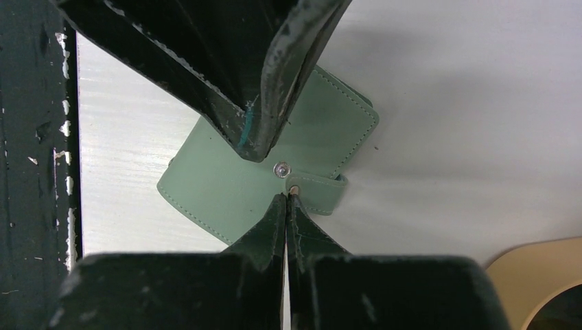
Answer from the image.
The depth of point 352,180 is 17 cm.
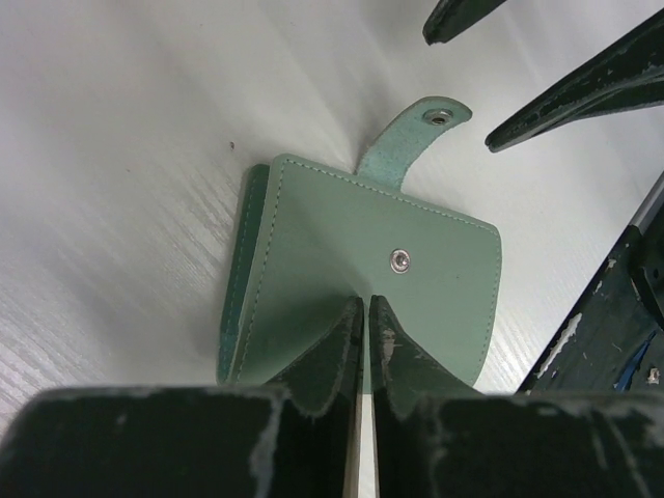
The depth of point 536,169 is 22 cm.
